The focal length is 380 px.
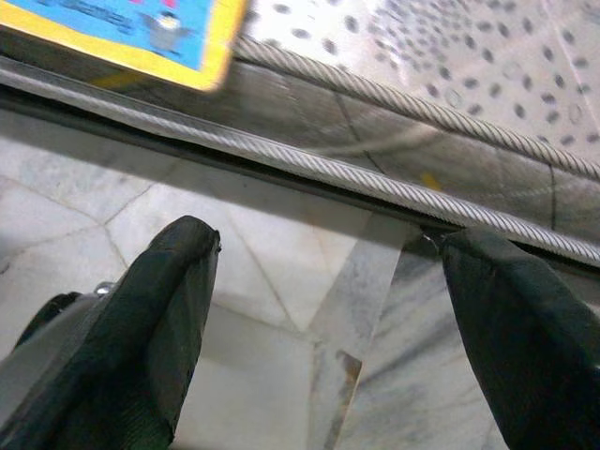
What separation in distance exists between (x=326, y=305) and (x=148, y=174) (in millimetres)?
366

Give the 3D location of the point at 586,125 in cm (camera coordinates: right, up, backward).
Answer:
(19.2, 6.5, -24.9)

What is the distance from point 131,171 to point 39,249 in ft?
0.61

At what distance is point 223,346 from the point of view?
2.092 ft

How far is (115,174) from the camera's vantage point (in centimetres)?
59.7

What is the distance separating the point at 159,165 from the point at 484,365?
0.60 meters

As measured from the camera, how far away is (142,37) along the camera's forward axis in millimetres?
194

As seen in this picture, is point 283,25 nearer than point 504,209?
Yes

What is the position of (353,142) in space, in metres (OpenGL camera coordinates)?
(0.038, 0.054, -0.255)

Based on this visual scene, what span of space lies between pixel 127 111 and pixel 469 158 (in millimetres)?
233

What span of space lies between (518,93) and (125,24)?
23.5 centimetres

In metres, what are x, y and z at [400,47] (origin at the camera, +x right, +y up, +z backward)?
(0.063, 0.105, -0.226)

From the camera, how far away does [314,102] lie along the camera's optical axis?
23.3 cm

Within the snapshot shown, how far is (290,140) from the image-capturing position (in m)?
0.26

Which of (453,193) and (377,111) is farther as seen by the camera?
(453,193)

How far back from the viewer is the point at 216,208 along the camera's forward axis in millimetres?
621

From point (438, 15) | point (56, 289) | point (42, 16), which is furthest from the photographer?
point (56, 289)

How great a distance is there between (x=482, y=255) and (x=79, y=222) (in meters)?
0.64

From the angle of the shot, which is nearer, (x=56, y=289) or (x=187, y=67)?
(x=187, y=67)

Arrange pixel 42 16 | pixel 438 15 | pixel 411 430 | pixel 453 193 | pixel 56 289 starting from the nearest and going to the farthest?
pixel 42 16 < pixel 438 15 < pixel 453 193 < pixel 56 289 < pixel 411 430

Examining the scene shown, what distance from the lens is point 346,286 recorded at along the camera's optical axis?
657 millimetres

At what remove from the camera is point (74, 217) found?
591 millimetres

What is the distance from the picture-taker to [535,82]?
0.24 metres
